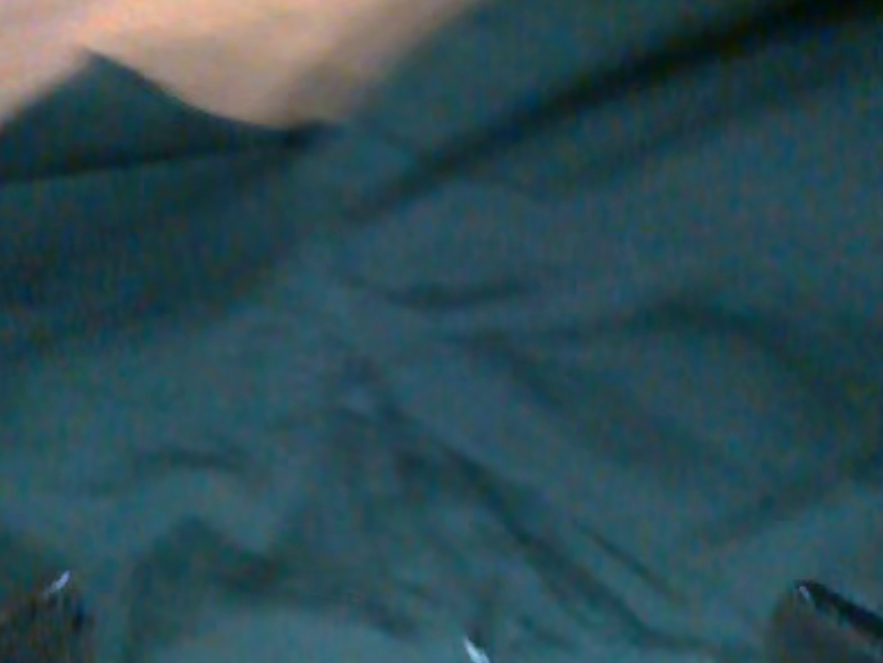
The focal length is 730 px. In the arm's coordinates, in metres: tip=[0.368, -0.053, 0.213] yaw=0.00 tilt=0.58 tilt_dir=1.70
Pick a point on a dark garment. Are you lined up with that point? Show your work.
Dark garment: pixel (539, 359)
Spot straight below the gripper: (470, 505)
Error right in the picture ≈ 0.030 m
Error up in the picture ≈ 0.063 m
Picture right, in the arm's axes = (cos(yaw), sin(yaw)) = (cos(0.00), sin(0.00)) = (1.000, 0.000)
Picture up, in the arm's axes = (-sin(yaw), cos(yaw)) = (0.000, 1.000)
Move = error right × picture right + error up × picture up = 0.030 × (1.000, 0.000) + 0.063 × (0.000, 1.000) = (0.030, 0.063) m
Goal = tip + move = (0.368, -0.053) + (0.030, 0.063) = (0.398, 0.010) m
Distance to move = √(0.030² + 0.063²) = 0.070 m
Lined up (within 0.02 m)? 0.070 ≥ 0.02, so no
